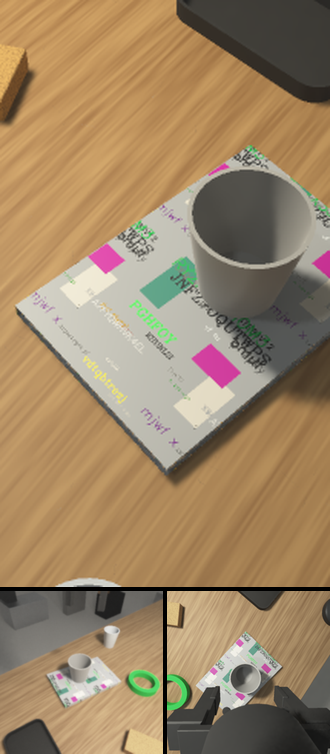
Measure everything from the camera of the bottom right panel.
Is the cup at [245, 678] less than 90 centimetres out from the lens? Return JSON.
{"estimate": true}

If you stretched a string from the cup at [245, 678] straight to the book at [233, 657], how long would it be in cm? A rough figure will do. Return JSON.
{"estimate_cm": 7}

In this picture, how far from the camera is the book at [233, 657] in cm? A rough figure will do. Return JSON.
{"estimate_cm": 41}

